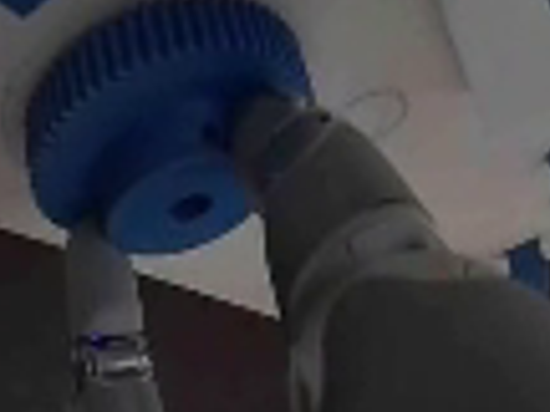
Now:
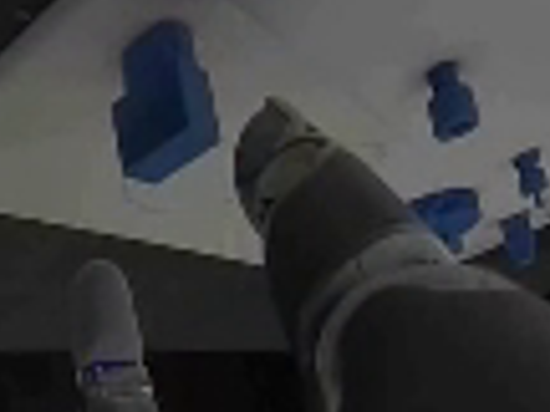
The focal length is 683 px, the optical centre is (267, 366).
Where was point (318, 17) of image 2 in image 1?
out of view
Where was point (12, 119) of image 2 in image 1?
out of view
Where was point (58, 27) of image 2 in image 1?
out of view
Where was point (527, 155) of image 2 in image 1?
out of view
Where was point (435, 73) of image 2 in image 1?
out of view
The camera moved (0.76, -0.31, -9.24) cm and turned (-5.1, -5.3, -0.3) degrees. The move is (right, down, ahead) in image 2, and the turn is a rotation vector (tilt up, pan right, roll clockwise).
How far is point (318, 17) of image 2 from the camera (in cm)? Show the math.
Same point in image 1: out of view, so can't triangulate
Depth by eye ≈ 14.1 cm
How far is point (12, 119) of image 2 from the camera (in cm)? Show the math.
Same point in image 1: out of view, so can't triangulate
Depth by eye ≈ 17.0 cm
